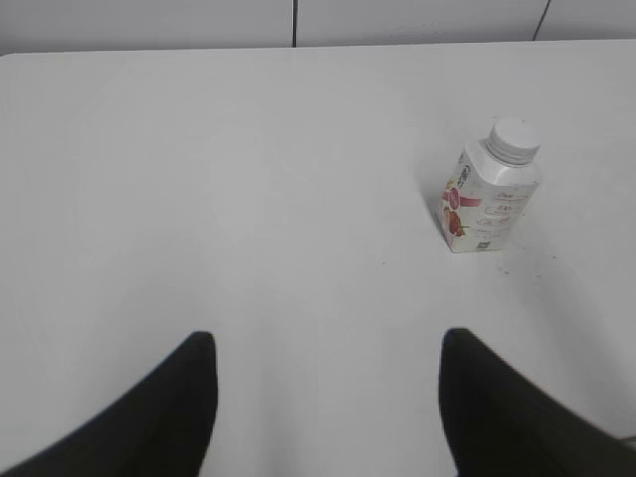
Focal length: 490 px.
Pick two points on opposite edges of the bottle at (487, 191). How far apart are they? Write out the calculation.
Real size: about 12.9 cm
Opposite edges: (453, 251), (526, 123)
Size in pixels = sqrt((526 - 453)^2 + (251 - 123)^2) = 147 px
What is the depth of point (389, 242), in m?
0.45
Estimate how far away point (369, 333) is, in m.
0.39
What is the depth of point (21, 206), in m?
0.45
